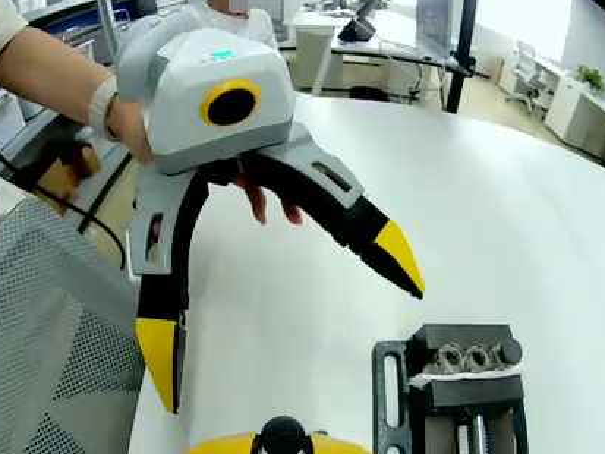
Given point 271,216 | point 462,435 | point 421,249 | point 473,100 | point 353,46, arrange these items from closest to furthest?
point 462,435, point 421,249, point 271,216, point 353,46, point 473,100

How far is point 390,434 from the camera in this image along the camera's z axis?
0.179 m

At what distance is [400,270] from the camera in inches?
7.00

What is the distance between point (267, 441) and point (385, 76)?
3.119 meters

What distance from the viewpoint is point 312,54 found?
2220mm

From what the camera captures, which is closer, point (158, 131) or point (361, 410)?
point (158, 131)

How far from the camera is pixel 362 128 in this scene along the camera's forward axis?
50.3cm

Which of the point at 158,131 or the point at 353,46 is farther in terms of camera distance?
the point at 353,46

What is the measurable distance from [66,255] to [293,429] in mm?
211

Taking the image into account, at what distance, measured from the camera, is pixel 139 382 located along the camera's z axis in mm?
243

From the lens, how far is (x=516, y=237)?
0.334m

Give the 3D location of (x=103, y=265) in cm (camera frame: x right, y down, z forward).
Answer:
(-16.4, 2.6, 21.8)

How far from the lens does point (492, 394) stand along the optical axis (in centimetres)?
16.1

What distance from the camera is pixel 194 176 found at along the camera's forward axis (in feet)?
0.537

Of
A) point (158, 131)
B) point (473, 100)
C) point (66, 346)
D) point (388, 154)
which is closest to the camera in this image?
point (158, 131)

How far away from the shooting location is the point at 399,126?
1.705ft

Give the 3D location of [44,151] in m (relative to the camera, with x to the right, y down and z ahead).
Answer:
(-1.393, -0.515, 1.258)

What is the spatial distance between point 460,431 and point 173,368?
0.193m

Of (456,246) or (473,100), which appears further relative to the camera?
(473,100)

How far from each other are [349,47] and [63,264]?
63.2 cm

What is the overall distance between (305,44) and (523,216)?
7.619ft

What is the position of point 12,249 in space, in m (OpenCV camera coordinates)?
(-0.208, 0.003, 0.152)
